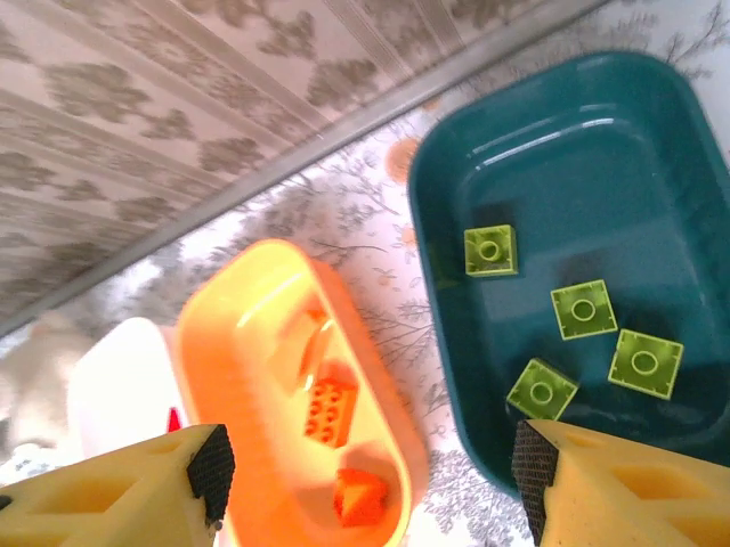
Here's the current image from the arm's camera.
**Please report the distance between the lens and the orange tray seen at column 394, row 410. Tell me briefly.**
31.4 centimeters or so.

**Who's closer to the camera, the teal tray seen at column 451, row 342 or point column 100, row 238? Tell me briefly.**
the teal tray seen at column 451, row 342

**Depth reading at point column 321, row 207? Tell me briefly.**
The depth is 41.5 centimeters.

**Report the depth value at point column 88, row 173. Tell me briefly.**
Looks like 42.6 centimeters.

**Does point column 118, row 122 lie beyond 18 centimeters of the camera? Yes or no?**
yes

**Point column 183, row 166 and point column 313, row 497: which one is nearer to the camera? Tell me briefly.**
Point column 313, row 497 is closer.

